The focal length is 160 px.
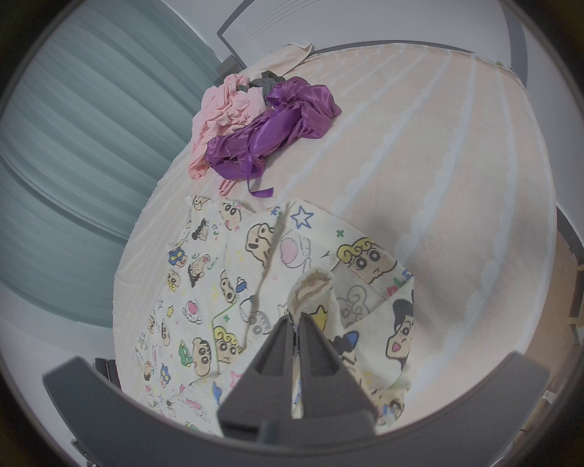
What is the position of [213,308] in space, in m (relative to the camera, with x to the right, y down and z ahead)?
(-0.101, 0.097, 0.179)

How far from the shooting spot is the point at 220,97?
0.328 m

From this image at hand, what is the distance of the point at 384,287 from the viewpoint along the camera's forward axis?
10.8 cm

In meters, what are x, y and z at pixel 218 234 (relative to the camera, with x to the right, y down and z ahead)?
(-0.108, 0.002, 0.219)

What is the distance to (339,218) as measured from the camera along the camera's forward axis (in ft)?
0.508

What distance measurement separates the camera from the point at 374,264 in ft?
0.385

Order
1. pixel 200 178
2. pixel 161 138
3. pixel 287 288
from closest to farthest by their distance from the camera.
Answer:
pixel 287 288 → pixel 200 178 → pixel 161 138

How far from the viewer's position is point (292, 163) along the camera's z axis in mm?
220

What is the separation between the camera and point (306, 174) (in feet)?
0.653

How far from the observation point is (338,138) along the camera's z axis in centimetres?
19.8

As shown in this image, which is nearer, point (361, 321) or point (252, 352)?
point (361, 321)

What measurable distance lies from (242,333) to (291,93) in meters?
0.398

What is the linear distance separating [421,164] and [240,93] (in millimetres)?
460

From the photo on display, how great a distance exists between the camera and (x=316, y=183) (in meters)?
0.185

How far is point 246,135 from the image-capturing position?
261 mm

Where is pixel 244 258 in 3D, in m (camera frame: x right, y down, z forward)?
(-0.052, 0.027, 0.166)

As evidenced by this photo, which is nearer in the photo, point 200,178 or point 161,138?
point 200,178

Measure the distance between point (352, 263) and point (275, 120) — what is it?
22.2 centimetres

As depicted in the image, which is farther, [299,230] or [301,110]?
[301,110]

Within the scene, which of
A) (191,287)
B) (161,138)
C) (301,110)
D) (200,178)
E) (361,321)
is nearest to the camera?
(361,321)

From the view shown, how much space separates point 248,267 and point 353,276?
0.105 m

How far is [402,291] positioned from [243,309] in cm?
15.1

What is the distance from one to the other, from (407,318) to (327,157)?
0.637 ft
